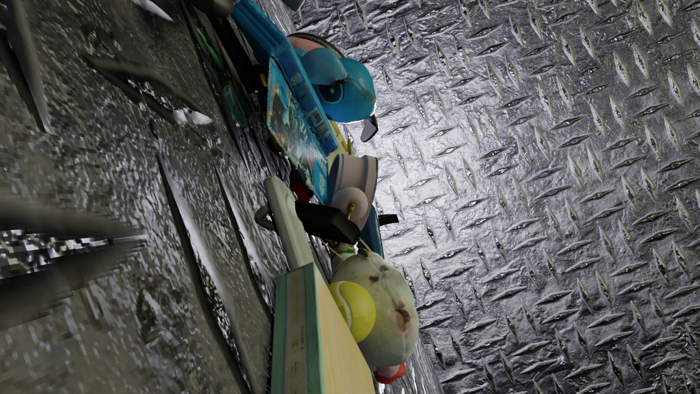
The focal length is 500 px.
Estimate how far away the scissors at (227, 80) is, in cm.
54.3
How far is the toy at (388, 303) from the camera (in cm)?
61.4
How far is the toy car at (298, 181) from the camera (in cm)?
71.5
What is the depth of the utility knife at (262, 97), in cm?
72.6
